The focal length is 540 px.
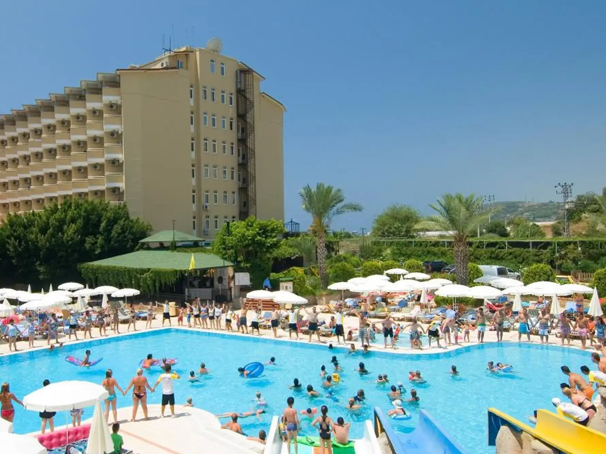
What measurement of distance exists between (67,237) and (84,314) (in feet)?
43.4

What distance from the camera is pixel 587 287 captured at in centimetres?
2619

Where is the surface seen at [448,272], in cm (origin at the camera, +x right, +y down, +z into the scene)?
(944, 302, 3745)

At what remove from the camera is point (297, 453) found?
11288mm

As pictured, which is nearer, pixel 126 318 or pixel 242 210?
pixel 126 318

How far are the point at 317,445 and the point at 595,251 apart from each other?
1341 inches

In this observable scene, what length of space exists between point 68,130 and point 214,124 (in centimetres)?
1357

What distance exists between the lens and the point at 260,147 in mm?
53484

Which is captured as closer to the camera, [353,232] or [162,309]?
[162,309]

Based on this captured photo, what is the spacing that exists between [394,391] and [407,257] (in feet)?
101

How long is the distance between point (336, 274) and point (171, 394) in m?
23.0

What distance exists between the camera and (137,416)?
13.7 metres

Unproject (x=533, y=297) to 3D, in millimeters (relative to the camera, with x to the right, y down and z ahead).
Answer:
(12462, 3906, 31669)

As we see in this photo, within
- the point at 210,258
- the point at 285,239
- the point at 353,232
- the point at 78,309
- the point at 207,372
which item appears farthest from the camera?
the point at 353,232

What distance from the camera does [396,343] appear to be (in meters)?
23.0

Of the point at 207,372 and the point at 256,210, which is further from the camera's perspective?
the point at 256,210

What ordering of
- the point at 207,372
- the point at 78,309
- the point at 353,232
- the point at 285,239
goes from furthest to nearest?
1. the point at 353,232
2. the point at 285,239
3. the point at 78,309
4. the point at 207,372

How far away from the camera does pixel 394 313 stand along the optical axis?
28.7 m

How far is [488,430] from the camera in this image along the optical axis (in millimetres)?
10594

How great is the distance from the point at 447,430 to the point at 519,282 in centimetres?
1566

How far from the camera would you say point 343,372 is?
63.0 ft

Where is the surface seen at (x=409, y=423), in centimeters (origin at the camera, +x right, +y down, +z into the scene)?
(278, 529, 1493)

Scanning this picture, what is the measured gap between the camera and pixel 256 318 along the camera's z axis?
88.8 feet
